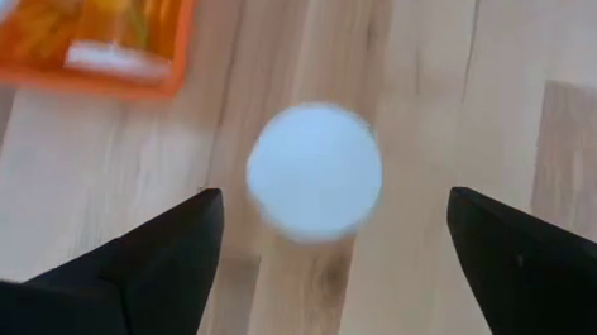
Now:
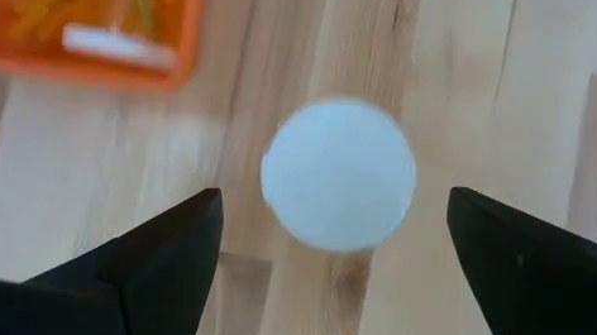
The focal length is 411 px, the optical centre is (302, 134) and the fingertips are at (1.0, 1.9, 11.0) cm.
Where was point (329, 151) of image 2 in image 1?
[307, 150]
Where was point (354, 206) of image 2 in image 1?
[330, 198]
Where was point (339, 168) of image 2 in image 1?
[317, 165]
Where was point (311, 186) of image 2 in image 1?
[292, 181]
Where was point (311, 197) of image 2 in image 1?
[292, 191]
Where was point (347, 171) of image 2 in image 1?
[323, 168]
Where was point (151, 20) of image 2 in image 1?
[146, 37]
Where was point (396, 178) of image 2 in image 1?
[366, 175]
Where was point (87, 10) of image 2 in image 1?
[89, 28]
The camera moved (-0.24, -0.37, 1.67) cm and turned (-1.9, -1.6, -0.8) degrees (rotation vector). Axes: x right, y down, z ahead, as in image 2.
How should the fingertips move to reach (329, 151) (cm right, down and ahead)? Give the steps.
Match in image 1: (307, 150)
Lens distortion: small
Without the rotation = (307, 150) rotated by (1.9, 1.6, 0.8) degrees = (318, 137)
Disparity in y = 137 - 151 = -14 px
Pixels from centre = 137 - 134 = 3 px
Depth = (focal length * move down - pixels from centre * move ahead) / disparity = (411 * (-0.37) - 3 * 1.67) / (-14) = (-152.07 - 5.01) / (-14) = -157.08 / (-14) = 11.2 cm
Right of the camera = (x - centre x) * depth / focal length = (329 - 302) * 11.2 / 411 = 0.7 cm
Down from the camera = (y - centre y) * depth / focal length = (151 - 134) * 11.2 / 411 = 0.5 cm
From the fingertips = (right, down, depth) - fingertips = (0.7, 0.5, 11.2) - (1.0, 1.9, 11.0) = (-0.3, -1.4, 0.2) cm
Between the fingers? maybe
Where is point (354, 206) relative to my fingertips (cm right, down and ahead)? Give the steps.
Match in image 1: (330, 198)
Lens distortion: small
Without the rotation = (330, 198) rotated by (1.9, 1.6, 0.8) degrees = (341, 185)
Disparity in y = 185 - 206 = -21 px
Pixels from centre = 185 - 134 = 51 px
Depth = (focal length * move down - pixels from centre * move ahead) / disparity = (411 * (-0.37) - 51 * 1.67) / (-21) = (-152.07 - 85.17) / (-21) = -237.24 / (-21) = 11.3 cm
Right of the camera = (x - centre x) * depth / focal length = (354 - 302) * 11.3 / 411 = 1.4 cm
Down from the camera = (y - centre y) * depth / focal length = (206 - 134) * 11.3 / 411 = 2.0 cm
From the fingertips = (right, down, depth) - fingertips = (1.4, 2.0, 11.3) - (1.0, 1.9, 11.0) = (0.4, 0.1, 0.3) cm
Between the fingers? yes
